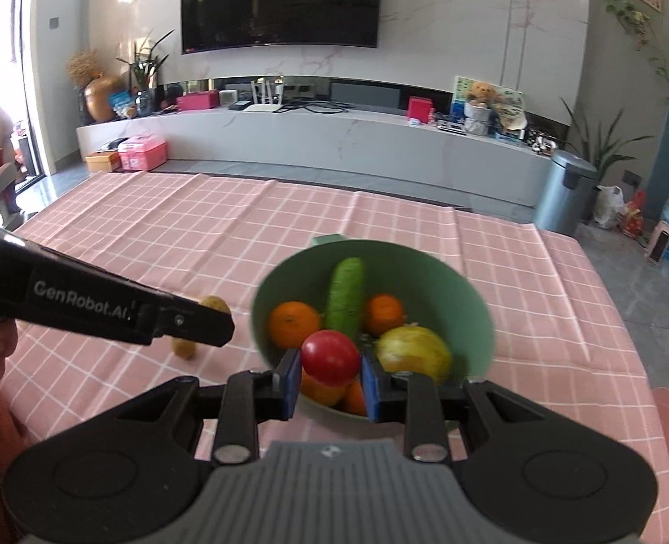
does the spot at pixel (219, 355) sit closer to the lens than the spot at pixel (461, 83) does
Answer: yes
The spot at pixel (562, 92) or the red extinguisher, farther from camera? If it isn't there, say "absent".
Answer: absent
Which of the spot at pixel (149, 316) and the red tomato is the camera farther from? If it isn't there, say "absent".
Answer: red tomato
